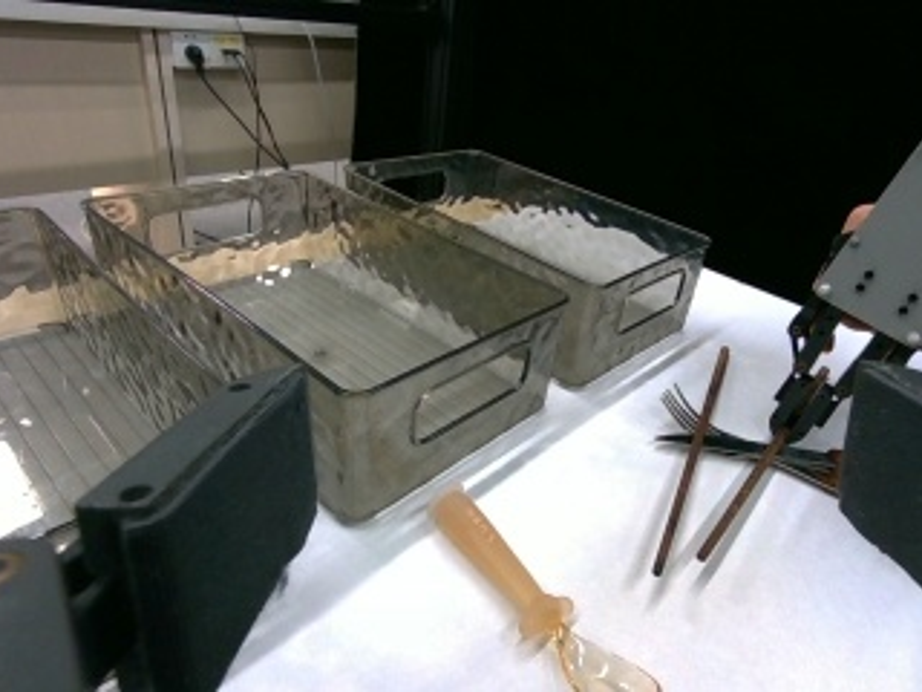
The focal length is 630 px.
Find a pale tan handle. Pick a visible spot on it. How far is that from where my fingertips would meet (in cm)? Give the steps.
Where the fingertips would meet: pixel (586, 382), depth ≈ 11.2 cm
Pale tan handle: pixel (545, 612), depth ≈ 25.3 cm
Forward = object depth − fingertip depth = 25.3 − 11.2 = 14.1 cm
Right of the fingertips ≈ -0.3 cm
Down from the fingertips ≈ 10.2 cm
Straight-line distance = √(forward² + right² + down²) = √(14.1² + (-0.3)² + 10.2²) = 17.4 cm
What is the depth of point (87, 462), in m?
0.292
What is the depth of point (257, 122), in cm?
151.6
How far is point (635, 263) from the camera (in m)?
0.519
